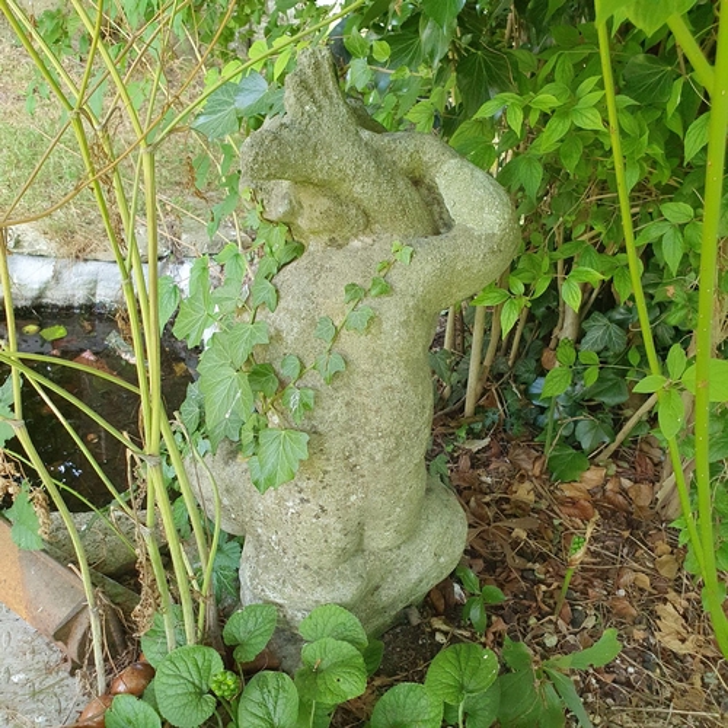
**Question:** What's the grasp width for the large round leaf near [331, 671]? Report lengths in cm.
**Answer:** roughly 6.6 centimetres

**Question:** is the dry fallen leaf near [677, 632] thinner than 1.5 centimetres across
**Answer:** No

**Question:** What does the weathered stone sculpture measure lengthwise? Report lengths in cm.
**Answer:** Looks like 52.2 centimetres.

